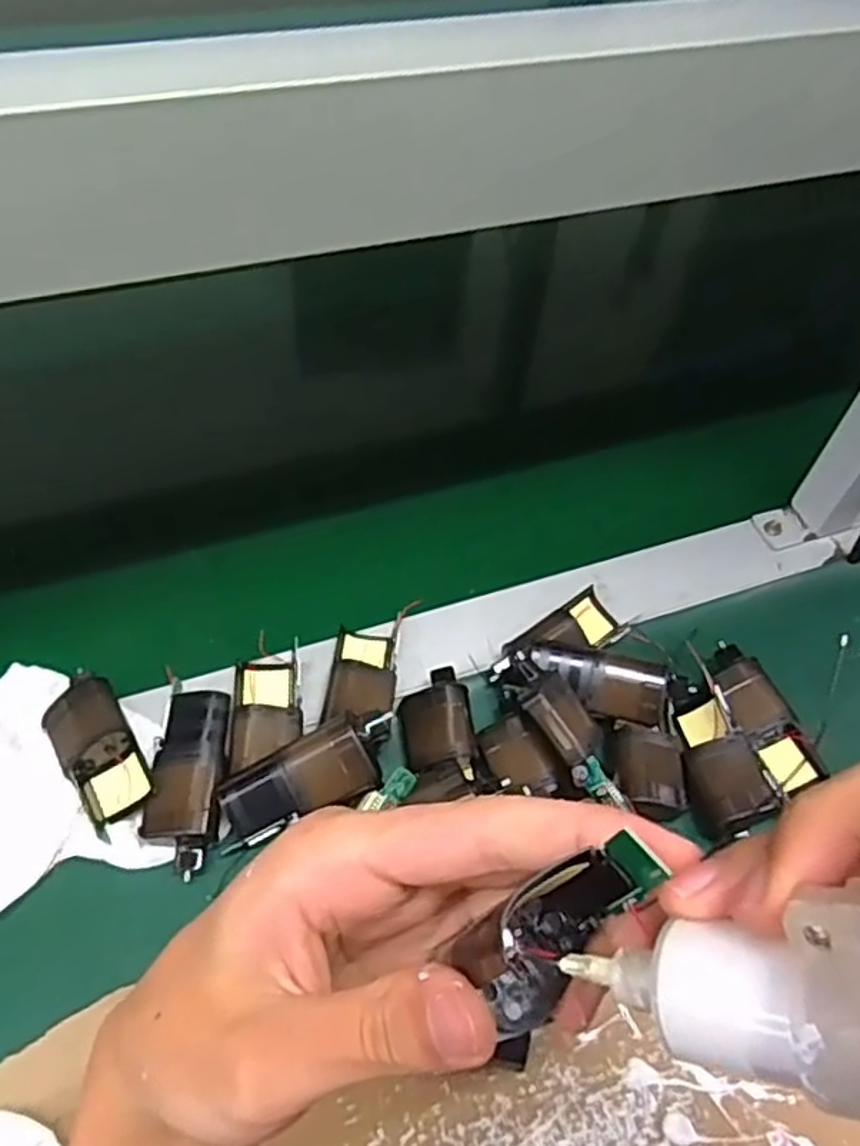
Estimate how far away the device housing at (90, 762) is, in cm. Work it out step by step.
Edge pixels: (70, 680), (133, 814)
Actual size ≈ 7.6 cm
Size in the image = sqrt((133 - 70)^2 + (814 - 680)^2) = 148 px
Focal length ≈ 810 px
Distance from the camera = focal length * actual size / size in the image = 810 * 7.6 / 148 = 41.6 cm
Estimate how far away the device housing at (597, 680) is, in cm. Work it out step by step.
Edge pixels: (526, 656), (670, 682)
Actual size ≈ 8.2 cm
Size in the image = sqrt((670 - 526)^2 + (682 - 656)^2) = 146 px
Distance from the camera = focal length * actual size / size in the image = 810 * 8.2 / 146 = 45.5 cm
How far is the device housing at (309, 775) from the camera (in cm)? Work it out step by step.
Edge pixels: (229, 828), (369, 747)
Actual size ≈ 8.0 cm
Size in the image = sqrt((369 - 229)^2 + (828 - 747)^2) = 162 px
Distance from the camera = focal length * actual size / size in the image = 810 * 8.0 / 162 = 40.0 cm
